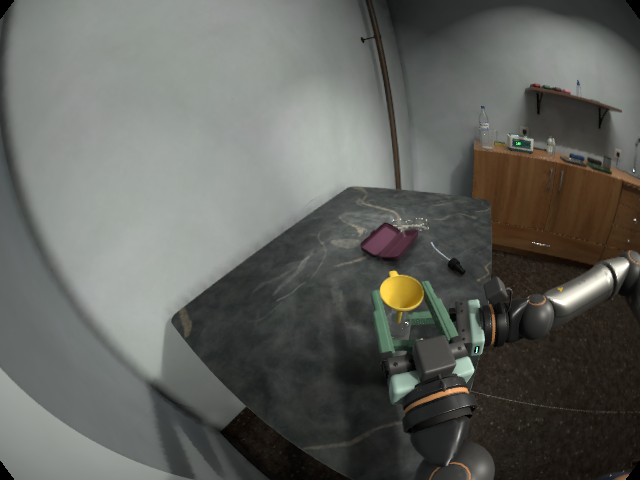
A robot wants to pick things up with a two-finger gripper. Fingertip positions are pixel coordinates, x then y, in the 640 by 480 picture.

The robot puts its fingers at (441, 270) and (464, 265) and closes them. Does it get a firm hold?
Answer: Yes

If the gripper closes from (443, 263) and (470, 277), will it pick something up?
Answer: Yes

